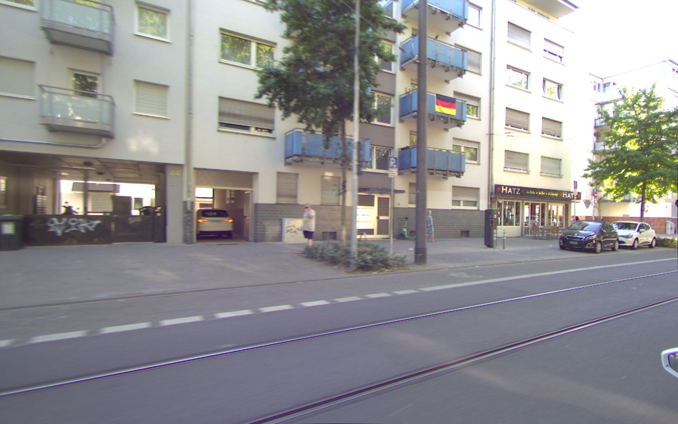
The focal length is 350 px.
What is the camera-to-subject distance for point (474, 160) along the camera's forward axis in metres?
22.2

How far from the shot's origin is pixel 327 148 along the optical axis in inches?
601

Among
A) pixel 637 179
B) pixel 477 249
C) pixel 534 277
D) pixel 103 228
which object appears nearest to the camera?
pixel 534 277

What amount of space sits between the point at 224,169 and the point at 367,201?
734cm

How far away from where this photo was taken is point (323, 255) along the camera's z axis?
36.0ft

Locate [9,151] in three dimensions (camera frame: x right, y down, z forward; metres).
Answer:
(-11.33, -2.05, 11.86)

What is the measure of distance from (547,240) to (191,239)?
1875 centimetres

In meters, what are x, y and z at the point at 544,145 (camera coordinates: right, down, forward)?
(15.02, -4.92, 25.77)

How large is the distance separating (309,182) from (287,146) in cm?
202

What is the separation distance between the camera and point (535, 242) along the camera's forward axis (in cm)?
1877

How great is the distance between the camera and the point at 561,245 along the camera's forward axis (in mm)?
17705

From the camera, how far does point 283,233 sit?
15368mm

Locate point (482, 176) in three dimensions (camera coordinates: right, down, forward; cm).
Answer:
(903, -238, 2236)

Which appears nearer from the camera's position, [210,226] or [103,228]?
[103,228]

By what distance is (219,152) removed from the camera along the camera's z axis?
46.9ft

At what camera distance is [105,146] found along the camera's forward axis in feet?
40.1

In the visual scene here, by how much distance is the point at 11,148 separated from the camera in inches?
434

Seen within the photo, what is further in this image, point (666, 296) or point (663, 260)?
point (663, 260)

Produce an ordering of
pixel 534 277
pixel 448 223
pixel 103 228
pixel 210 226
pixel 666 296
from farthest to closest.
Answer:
pixel 448 223
pixel 210 226
pixel 103 228
pixel 534 277
pixel 666 296

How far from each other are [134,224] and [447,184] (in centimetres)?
1626

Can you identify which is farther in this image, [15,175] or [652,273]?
[15,175]

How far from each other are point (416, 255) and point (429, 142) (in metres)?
10.8

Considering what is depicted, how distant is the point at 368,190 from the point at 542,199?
15.3 meters
